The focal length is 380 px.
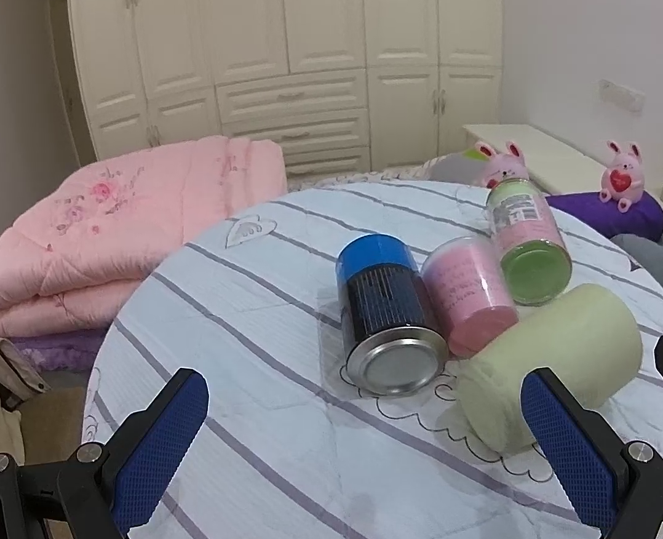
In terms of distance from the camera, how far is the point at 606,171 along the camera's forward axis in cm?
70.8

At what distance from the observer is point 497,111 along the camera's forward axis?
6.322 feet

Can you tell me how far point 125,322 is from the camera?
32.5 centimetres

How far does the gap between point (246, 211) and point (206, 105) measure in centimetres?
160.9

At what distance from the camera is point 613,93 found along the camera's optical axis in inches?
39.30

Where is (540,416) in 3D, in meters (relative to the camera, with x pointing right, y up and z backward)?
(0.059, -0.043, -0.091)

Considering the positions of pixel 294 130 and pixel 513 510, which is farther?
pixel 294 130

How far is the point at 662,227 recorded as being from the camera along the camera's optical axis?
66.3 cm

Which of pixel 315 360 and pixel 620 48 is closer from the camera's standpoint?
pixel 315 360

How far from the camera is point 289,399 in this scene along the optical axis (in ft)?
0.80

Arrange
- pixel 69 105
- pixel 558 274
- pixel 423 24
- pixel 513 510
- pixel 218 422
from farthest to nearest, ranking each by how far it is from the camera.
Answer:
1. pixel 69 105
2. pixel 423 24
3. pixel 558 274
4. pixel 218 422
5. pixel 513 510

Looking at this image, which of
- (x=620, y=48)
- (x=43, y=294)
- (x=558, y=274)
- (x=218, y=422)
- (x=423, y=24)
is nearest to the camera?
(x=218, y=422)

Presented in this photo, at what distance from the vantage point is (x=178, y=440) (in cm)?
9.0

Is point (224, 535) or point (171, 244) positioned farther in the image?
point (171, 244)

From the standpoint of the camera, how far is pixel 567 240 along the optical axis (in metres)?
0.36

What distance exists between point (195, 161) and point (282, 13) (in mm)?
960

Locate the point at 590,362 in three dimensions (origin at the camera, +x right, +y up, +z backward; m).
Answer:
(0.138, -0.051, -0.164)

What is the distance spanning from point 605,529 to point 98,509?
100 millimetres

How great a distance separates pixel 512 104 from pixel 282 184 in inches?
55.29

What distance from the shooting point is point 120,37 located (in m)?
1.48

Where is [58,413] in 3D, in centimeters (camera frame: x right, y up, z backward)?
(-54.3, -28.2, -56.2)

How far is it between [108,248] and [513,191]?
2.664ft

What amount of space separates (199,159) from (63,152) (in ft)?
7.85
